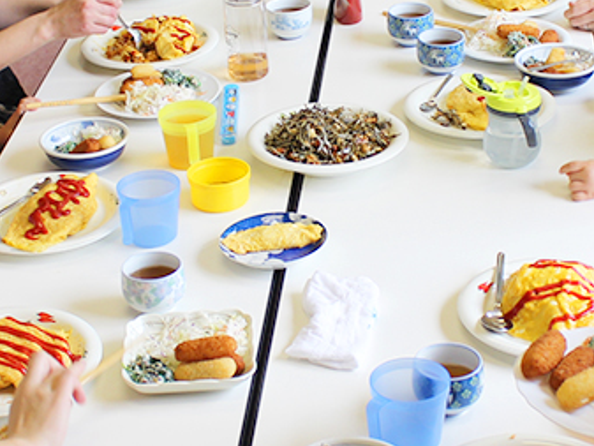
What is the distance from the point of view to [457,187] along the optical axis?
1757mm

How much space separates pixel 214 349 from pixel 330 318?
0.52 ft

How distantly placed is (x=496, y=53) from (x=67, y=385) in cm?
118

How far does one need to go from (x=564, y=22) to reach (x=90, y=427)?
1.38 m

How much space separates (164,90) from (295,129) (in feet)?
0.97

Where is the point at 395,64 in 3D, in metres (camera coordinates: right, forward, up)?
(0.18, 2.17, 0.30)

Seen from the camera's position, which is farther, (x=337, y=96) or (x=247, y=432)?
(x=337, y=96)

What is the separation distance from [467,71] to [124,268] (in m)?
0.88

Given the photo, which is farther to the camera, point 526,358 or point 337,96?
point 337,96

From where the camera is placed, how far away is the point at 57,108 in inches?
81.4

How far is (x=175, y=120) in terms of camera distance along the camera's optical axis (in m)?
1.81

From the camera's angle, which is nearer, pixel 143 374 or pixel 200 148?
pixel 143 374

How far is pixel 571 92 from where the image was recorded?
2.04 m

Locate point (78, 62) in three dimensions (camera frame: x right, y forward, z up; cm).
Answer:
(-43, 228, 31)

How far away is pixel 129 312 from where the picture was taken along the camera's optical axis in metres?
1.51

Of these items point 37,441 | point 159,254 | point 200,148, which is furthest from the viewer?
point 200,148

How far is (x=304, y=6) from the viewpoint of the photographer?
236 centimetres

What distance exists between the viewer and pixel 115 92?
6.93 feet

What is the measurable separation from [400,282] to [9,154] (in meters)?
0.76

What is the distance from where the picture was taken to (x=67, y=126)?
6.47 feet

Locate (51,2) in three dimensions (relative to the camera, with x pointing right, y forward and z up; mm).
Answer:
(-561, 2649, 505)

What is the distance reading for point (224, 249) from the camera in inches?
62.0

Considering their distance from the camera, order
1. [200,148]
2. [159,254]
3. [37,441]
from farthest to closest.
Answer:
1. [200,148]
2. [159,254]
3. [37,441]
